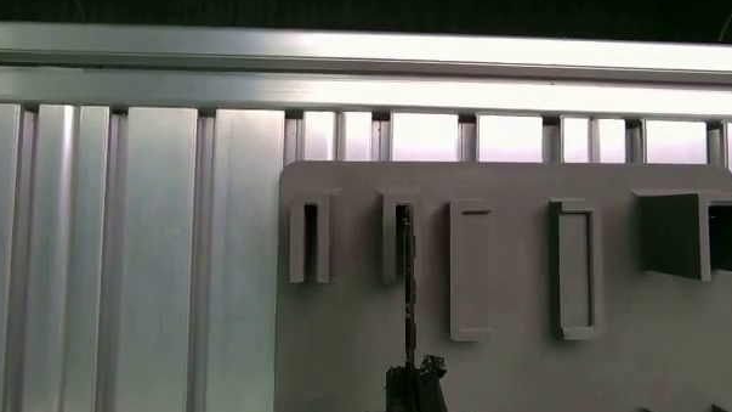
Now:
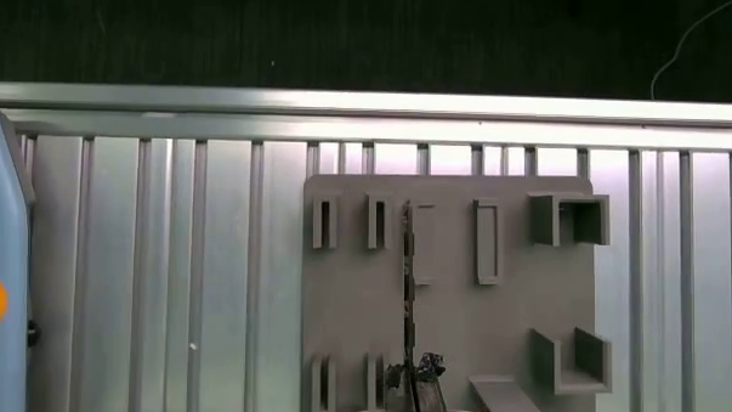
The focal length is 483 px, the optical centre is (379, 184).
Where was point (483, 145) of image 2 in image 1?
[561, 116]
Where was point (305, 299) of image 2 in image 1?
[280, 362]
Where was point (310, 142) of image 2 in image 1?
[289, 112]
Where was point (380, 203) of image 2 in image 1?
[402, 207]
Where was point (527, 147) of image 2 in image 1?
[628, 120]
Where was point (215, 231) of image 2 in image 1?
[139, 252]
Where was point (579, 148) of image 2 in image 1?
[710, 122]
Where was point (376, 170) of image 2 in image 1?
[394, 155]
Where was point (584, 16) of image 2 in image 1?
out of view
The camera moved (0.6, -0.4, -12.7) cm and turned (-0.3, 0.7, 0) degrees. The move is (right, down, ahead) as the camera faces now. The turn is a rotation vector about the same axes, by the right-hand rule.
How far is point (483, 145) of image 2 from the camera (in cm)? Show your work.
Match in image 1: (561, 116)
Lens distortion: small
Without the rotation = (561, 116) rotated by (0.3, -0.7, 0) degrees = (554, 114)
Disparity in x = 554 - 483 = 71 px
Pixels from centre = 554 - 379 = 175 px
Depth = (focal length × move right - pixels from centre × move ahead) / disparity = (483 × 0.6 - 175 × (-12.7)) / 71 = (289.8 - (-2222.5)) / 71 = 2512.3 / 71 = 35.4 cm
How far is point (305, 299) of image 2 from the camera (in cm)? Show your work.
Match in image 1: (280, 362)
Lens distortion: small
Without the rotation = (280, 362) rotated by (0.3, -0.7, 0) degrees = (274, 360)
Disparity in y = 360 - 299 = 61 px
Pixels from centre = 360 - 184 = 176 px
Depth = (focal length × move down - pixels from centre × move ahead) / disparity = (483 × (-0.4) - 176 × (-12.7)) / 61 = (-193.2 - (-2235.2)) / 61 = 2042 / 61 = 33.5 cm
